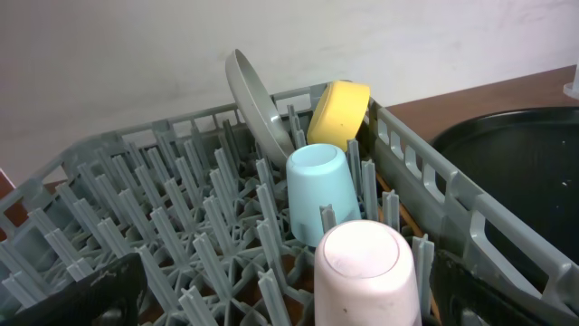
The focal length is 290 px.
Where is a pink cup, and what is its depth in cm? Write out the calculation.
Position in the image: (365, 276)
Opposite edges: (315, 273), (413, 272)
Apparent size = sqrt((413 - 315)**2 + (273 - 272)**2) = 98 px
Real size ~ 5.5 cm
Depth = focal length * real size / apparent size = 290 * 5.5 / 98 = 16.3 cm
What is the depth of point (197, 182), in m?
0.457
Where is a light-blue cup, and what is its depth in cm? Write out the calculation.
Position in the image: (320, 186)
Opposite edges: (289, 201), (352, 187)
Apparent size = sqrt((352 - 289)**2 + (201 - 187)**2) = 65 px
Real size ~ 6.3 cm
Depth = focal length * real size / apparent size = 290 * 6.3 / 65 = 28.1 cm
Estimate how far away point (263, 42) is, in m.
0.548
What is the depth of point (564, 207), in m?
0.303
